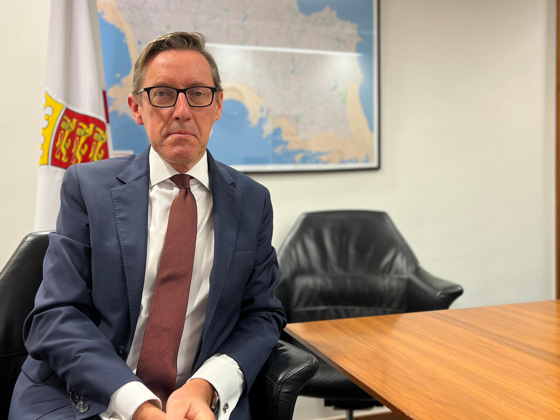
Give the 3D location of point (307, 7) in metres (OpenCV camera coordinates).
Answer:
(0.16, -1.17, 2.84)

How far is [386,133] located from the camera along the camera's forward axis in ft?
10.0

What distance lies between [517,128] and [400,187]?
946mm

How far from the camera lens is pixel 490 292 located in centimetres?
330

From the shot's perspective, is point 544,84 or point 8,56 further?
point 544,84

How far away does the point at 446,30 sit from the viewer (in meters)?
3.13

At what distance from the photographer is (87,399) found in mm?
1143

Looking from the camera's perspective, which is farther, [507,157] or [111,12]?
[507,157]

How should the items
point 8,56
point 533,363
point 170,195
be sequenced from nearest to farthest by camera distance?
point 533,363 → point 170,195 → point 8,56

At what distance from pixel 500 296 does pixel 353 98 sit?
1658mm

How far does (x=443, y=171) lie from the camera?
3164 millimetres

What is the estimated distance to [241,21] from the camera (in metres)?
2.73

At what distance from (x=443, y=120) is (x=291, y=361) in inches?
91.8

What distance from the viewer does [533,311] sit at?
1651 millimetres

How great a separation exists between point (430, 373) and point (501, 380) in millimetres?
146

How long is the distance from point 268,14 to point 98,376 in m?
2.26

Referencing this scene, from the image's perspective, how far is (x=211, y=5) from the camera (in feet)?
8.75

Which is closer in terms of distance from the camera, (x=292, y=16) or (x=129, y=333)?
(x=129, y=333)

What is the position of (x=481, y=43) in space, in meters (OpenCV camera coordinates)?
(1.30, -1.07, 3.20)

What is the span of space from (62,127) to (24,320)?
0.98m

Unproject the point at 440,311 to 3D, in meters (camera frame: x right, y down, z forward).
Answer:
(0.54, 0.35, 1.69)

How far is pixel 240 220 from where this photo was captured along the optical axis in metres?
1.43

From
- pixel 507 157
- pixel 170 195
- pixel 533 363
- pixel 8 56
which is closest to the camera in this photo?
pixel 533 363
